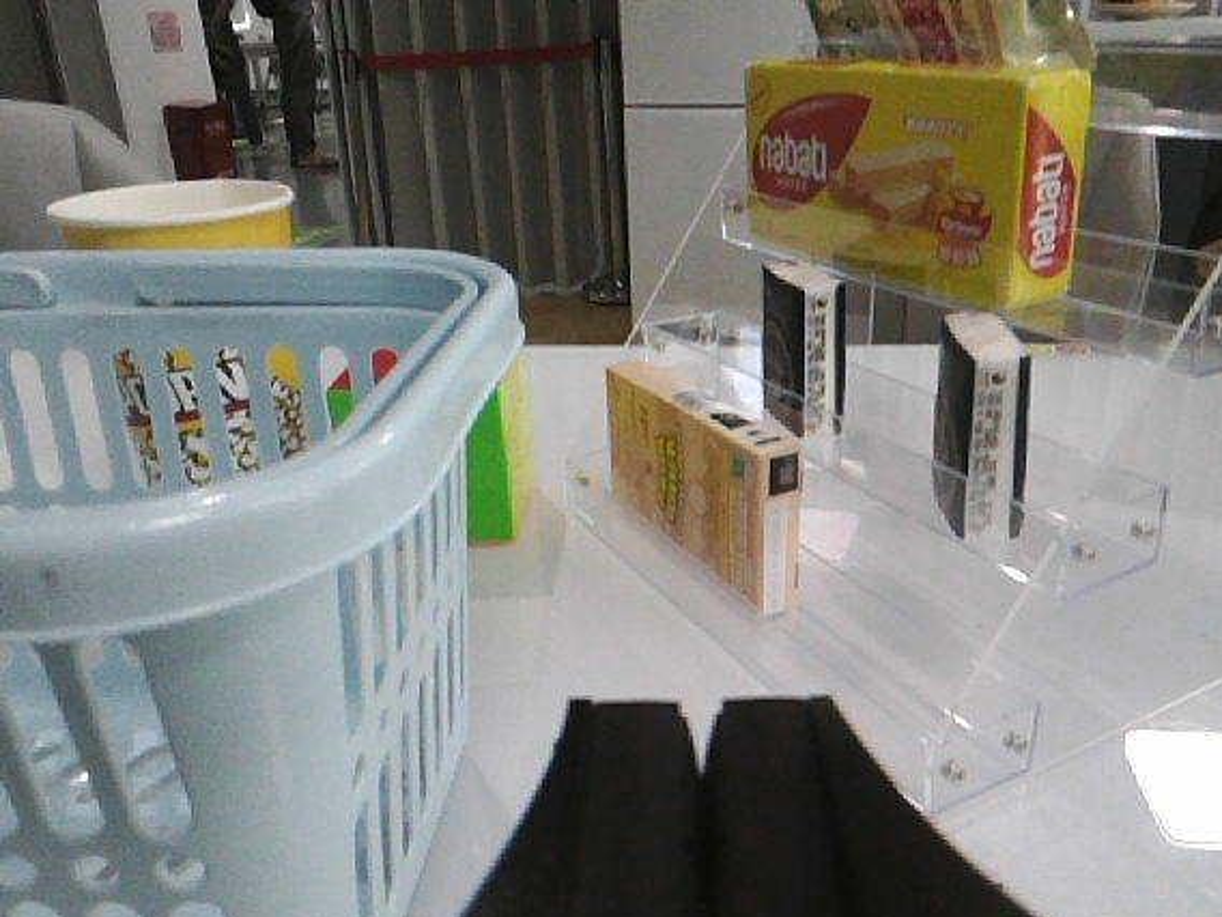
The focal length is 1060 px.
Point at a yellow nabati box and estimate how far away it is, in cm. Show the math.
Pixel: (930, 177)
Edge pixels: (912, 282), (919, 65)
Apparent size = sqrt((919 - 912)^2 + (282 - 65)^2) = 217 px
Actual size: about 9.2 cm
Distance = focal length * actual size / apparent size = 1060 * 9.2 / 217 = 44.9 cm
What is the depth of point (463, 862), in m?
0.364
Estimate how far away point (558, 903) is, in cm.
8.1
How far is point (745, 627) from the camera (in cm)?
49.7
